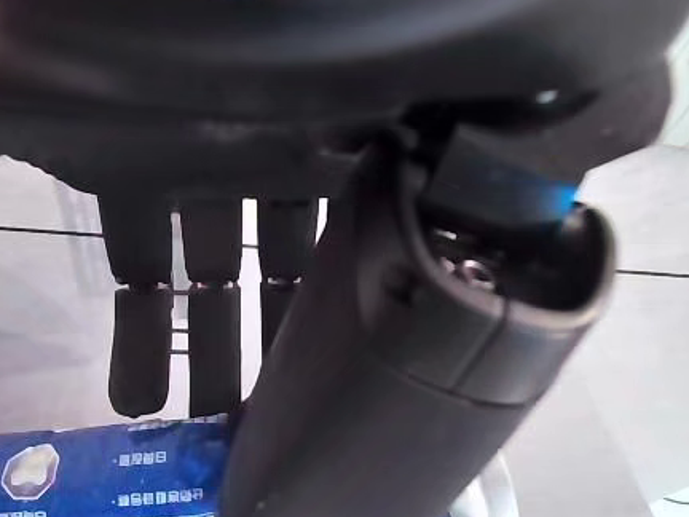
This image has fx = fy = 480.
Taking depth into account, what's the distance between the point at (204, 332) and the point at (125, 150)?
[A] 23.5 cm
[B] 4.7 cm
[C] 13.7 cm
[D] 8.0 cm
[D]
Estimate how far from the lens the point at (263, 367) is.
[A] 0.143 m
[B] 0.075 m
[B]
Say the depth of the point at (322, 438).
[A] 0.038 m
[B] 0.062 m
[B]
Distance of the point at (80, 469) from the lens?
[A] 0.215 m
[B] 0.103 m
[B]
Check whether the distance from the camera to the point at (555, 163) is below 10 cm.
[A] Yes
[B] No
[A]
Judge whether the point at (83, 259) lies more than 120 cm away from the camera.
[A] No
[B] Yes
[A]
